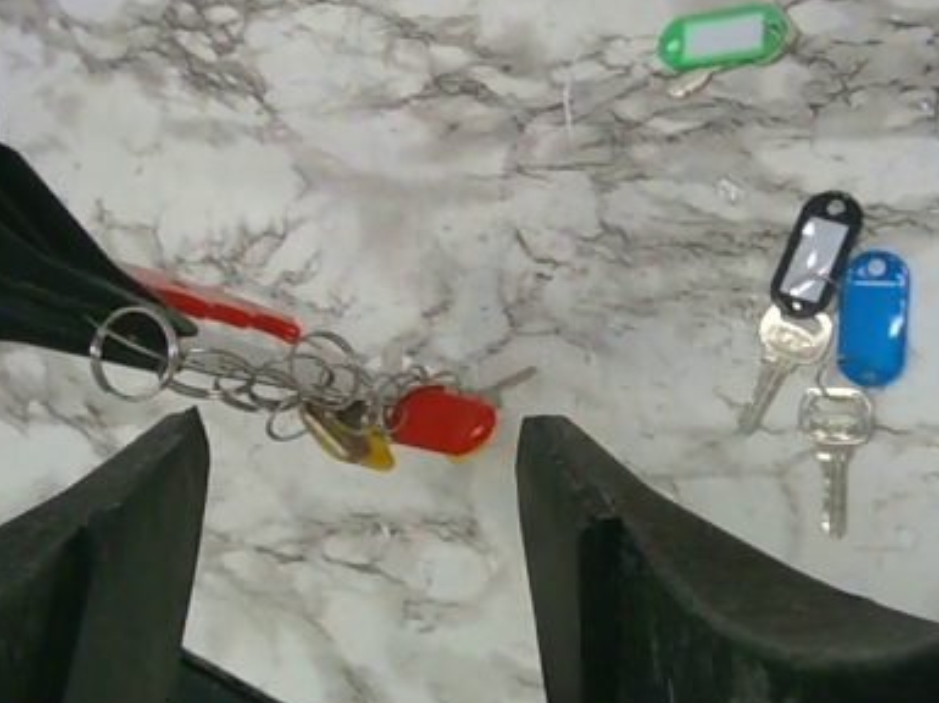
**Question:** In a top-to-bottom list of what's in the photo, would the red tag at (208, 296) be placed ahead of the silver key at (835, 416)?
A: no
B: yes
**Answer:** B

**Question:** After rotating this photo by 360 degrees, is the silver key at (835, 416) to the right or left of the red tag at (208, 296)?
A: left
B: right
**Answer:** B

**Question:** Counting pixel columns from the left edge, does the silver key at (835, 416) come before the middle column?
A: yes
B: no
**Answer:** B

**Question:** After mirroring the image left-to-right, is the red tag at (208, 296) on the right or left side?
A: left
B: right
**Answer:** B

